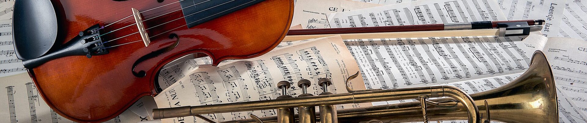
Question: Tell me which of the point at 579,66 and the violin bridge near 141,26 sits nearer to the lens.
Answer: The violin bridge near 141,26

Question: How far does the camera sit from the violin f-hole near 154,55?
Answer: ~0.597 metres

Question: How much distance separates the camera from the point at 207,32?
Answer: ~0.603 metres

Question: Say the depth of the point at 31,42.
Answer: ~0.566 metres

